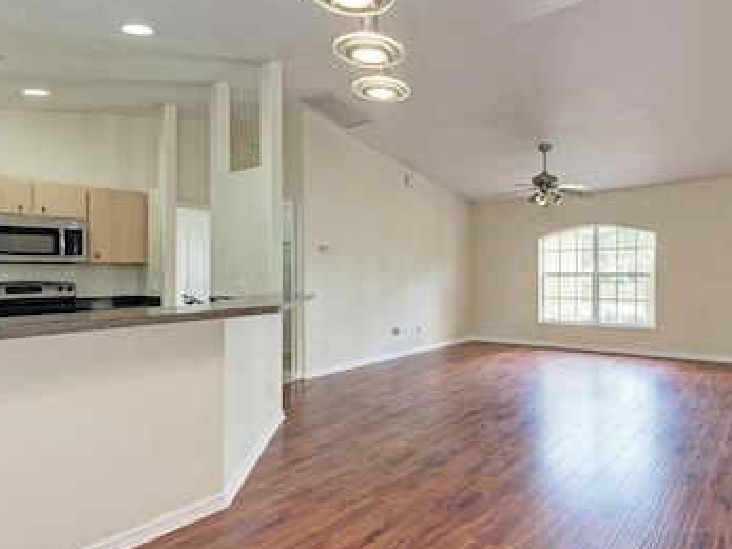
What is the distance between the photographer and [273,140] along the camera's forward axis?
14.2 feet

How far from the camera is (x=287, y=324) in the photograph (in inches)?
270

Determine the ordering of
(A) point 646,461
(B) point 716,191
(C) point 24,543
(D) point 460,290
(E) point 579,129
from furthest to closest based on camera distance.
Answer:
(D) point 460,290, (B) point 716,191, (E) point 579,129, (A) point 646,461, (C) point 24,543

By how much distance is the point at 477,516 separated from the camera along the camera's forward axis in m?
2.56

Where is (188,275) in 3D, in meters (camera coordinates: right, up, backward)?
(-1.96, 0.00, -6.70)

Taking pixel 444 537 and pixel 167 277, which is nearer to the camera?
pixel 444 537

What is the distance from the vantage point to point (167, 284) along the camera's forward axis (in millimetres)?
5948

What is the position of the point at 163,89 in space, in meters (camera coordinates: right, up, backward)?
(-1.68, 1.64, -5.00)

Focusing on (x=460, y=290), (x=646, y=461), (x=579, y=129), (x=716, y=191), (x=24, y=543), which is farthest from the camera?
(x=460, y=290)

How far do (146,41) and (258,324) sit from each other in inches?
80.0

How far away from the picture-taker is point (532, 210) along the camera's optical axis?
8143 millimetres

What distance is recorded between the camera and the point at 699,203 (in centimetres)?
629

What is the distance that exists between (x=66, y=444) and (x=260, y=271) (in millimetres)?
2212

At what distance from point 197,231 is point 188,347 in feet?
13.7

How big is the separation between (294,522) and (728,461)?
107 inches

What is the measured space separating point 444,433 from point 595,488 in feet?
4.50

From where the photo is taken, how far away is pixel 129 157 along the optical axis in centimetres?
621

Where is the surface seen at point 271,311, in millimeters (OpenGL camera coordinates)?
(-480, -206, -3083)

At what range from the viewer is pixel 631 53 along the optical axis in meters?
3.57

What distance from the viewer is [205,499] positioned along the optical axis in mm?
2879

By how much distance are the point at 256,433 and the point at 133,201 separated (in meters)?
3.46

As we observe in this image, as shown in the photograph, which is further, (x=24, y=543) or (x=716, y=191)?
(x=716, y=191)

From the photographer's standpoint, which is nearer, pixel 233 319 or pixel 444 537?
pixel 444 537
